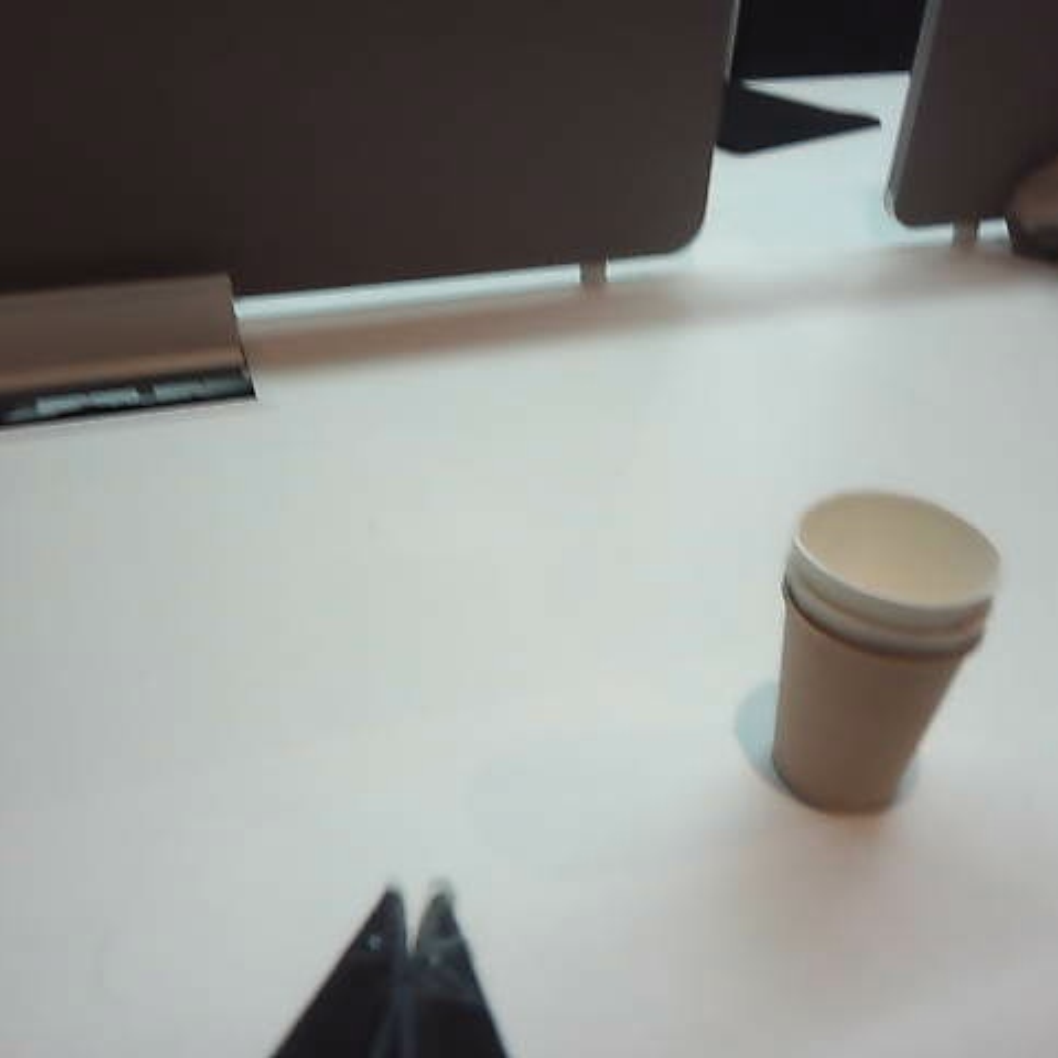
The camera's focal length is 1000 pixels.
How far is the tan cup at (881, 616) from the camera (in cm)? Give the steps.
Actual size ≈ 12.9 cm
Opposite edges: (837, 809), (908, 500)
Apparent size = √((908 - 837)² + (809 - 500)²) = 317 px
Depth = focal length · actual size / apparent size = 1000 · 12.9 / 317 = 40.7 cm
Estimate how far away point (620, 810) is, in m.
0.412
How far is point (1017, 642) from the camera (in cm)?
50.0
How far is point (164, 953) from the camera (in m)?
0.358
